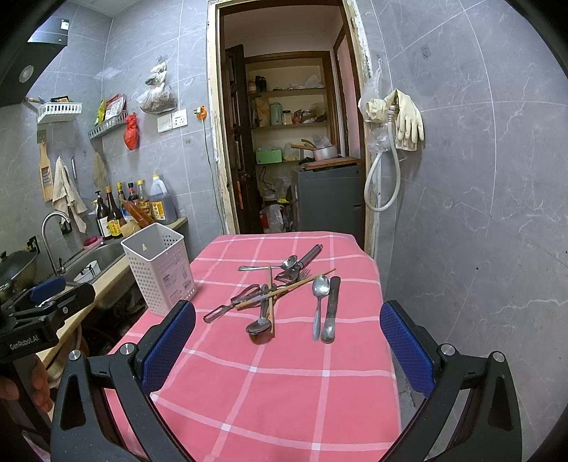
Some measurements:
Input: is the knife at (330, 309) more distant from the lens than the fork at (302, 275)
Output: no
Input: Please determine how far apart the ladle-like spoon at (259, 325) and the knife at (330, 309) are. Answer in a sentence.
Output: The 3D distance between the ladle-like spoon at (259, 325) and the knife at (330, 309) comes to 12.5 centimetres.
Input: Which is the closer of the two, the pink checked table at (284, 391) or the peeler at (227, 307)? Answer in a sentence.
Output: In the comparison between the pink checked table at (284, 391) and the peeler at (227, 307), the closer to the camera is the pink checked table.
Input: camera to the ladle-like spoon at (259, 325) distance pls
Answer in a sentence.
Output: From where the picture was taken, the ladle-like spoon at (259, 325) is about 33.4 centimetres away.
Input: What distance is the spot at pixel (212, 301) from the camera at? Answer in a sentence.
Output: From the lens, the spot at pixel (212, 301) is about 43.2 centimetres away.
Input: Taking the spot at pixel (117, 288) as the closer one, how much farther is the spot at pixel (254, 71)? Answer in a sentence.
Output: The additional distance from the camera to the spot at pixel (254, 71), beyond the spot at pixel (117, 288), is 115.4 centimetres.
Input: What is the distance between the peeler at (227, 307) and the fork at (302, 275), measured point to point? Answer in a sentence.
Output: The fork at (302, 275) lies at a distance from the peeler at (227, 307) of about 18.1 centimetres.
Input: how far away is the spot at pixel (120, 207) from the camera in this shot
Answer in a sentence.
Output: Looking through the camera, the spot at pixel (120, 207) is about 88.2 centimetres away.
